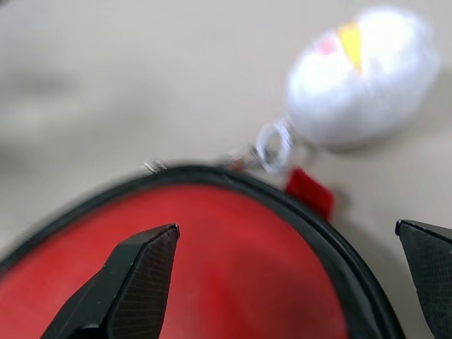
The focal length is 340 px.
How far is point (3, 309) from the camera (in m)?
0.152
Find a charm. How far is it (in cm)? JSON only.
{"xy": [357, 78], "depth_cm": 13.7}
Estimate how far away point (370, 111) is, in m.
0.145
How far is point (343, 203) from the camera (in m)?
0.147
